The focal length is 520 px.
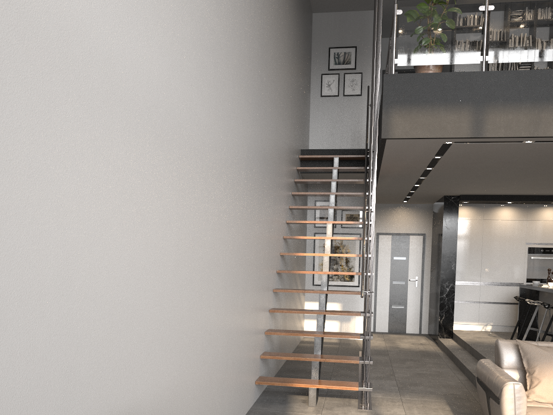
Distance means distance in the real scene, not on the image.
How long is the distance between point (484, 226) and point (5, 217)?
29.8ft

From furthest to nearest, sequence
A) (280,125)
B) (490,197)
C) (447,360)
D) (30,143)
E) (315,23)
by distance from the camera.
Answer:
(315,23), (490,197), (447,360), (280,125), (30,143)

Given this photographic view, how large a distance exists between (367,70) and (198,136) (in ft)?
23.5

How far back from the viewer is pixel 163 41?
111 inches

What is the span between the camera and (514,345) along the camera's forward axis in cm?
434

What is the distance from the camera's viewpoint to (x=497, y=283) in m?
9.29

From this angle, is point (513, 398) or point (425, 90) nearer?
point (513, 398)

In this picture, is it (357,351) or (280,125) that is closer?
(280,125)

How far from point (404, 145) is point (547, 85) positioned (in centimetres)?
135

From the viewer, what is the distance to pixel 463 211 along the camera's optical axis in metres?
9.50

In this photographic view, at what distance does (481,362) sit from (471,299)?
521 centimetres

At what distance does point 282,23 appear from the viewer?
665cm

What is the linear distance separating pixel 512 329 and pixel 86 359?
8937 mm

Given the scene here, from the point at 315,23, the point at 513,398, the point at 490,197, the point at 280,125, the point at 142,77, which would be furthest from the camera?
the point at 315,23

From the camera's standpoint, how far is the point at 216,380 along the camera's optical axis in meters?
3.69

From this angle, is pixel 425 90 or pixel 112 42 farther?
pixel 425 90

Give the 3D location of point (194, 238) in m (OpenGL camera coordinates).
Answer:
(-0.51, -0.20, -3.26)

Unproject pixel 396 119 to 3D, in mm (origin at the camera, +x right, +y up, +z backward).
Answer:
(1145, 823, -5134)

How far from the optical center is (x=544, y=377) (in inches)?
156

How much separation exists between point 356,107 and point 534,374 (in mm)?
6673

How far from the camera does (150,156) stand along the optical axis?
261 centimetres

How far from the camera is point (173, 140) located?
293 cm

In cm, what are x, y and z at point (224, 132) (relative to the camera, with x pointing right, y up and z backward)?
(-38, 54, -398)
